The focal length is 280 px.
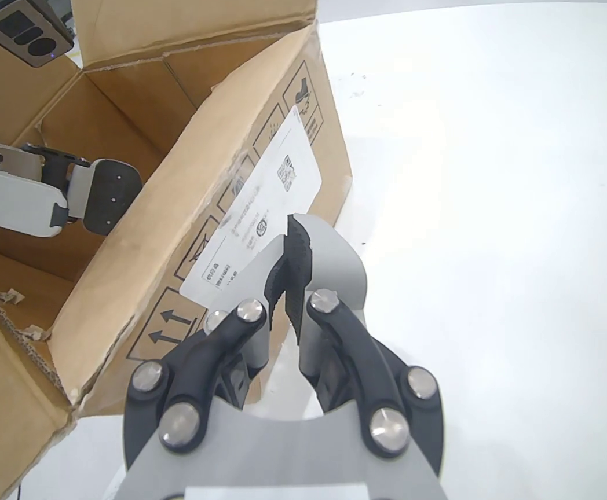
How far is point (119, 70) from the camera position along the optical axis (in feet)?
0.85

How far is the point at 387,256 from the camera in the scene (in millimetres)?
237

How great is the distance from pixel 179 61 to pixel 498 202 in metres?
0.30

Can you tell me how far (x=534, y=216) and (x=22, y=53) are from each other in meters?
0.38

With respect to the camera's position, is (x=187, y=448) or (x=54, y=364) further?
(x=54, y=364)

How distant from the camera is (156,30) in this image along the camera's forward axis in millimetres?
216

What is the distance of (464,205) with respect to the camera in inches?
9.37

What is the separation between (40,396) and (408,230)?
0.25 meters

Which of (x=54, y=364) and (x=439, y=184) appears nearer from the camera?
(x=54, y=364)

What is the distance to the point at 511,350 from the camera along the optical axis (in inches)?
7.21

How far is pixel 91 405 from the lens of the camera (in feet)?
0.34

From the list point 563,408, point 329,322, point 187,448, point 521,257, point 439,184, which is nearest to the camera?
point 187,448

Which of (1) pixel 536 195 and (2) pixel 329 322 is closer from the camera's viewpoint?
(2) pixel 329 322

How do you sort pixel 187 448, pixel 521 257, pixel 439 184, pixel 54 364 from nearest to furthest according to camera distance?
pixel 187 448
pixel 54 364
pixel 521 257
pixel 439 184

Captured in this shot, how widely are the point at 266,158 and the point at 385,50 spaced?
33.9cm

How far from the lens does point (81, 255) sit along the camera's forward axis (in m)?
0.33

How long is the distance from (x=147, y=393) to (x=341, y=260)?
6.5 cm

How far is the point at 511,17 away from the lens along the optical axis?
32.3cm

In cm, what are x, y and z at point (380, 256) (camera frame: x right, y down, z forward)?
(6.4, 0.5, 23.9)

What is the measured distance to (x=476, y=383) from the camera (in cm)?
18.3

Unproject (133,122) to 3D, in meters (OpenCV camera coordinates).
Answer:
(-0.228, -0.169, 0.343)

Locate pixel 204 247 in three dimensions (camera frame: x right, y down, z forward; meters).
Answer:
(-0.050, -0.001, 0.134)

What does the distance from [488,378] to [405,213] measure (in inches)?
5.47
